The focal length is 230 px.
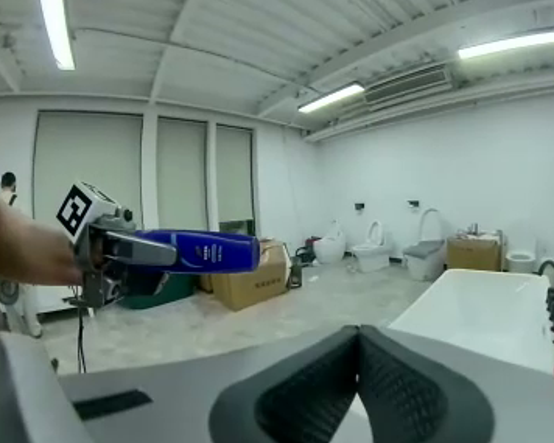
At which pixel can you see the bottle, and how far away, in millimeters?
(192, 249), 288 millimeters

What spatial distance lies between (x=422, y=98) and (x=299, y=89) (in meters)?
1.76

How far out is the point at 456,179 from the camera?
8.751 feet

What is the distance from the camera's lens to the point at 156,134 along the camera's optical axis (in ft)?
11.79

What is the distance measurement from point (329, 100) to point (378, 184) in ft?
5.78

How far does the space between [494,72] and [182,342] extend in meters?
4.80

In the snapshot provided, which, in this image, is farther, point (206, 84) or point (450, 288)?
point (206, 84)

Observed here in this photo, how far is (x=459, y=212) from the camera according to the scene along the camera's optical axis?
2658 mm

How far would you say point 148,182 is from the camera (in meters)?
3.57

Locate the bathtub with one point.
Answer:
(487,313)

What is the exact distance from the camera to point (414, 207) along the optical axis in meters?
3.30

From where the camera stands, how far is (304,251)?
4501mm

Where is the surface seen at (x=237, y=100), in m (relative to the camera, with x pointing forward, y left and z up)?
(3.826, 0.749, 2.003)

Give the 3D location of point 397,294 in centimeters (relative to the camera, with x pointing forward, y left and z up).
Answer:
(245.7, -137.1, -89.6)

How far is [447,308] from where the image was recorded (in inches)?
50.81

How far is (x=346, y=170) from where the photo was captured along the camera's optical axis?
14.770 feet

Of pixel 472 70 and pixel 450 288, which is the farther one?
pixel 472 70

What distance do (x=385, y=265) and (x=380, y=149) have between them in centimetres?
205.3

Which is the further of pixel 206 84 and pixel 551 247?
pixel 206 84
